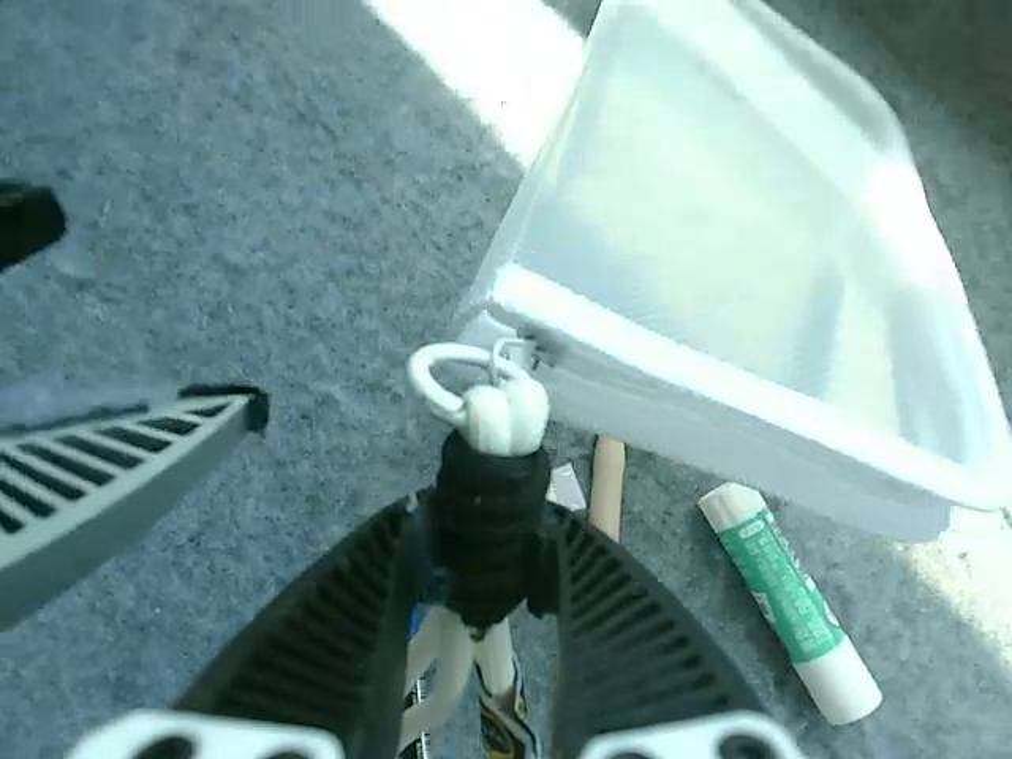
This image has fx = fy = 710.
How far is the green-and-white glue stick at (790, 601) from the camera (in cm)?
22.5
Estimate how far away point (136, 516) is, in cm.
9.9
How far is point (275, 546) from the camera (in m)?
0.236
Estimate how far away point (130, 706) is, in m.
0.221
